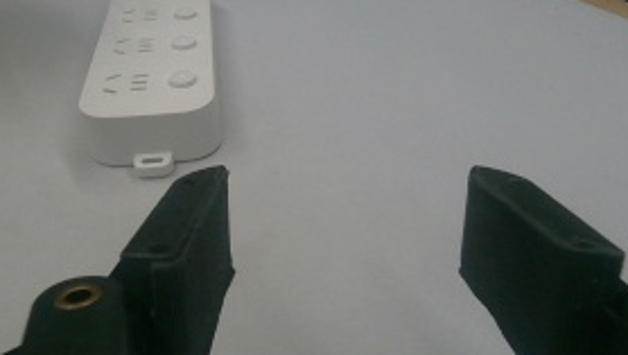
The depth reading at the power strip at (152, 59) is 10 in.
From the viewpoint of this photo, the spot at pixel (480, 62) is 14 in away.
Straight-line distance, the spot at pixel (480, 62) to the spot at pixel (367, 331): 9 in.
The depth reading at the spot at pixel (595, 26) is 16 in.
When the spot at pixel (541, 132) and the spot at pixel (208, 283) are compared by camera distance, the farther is the spot at pixel (541, 132).
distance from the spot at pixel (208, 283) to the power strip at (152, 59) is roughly 8 in
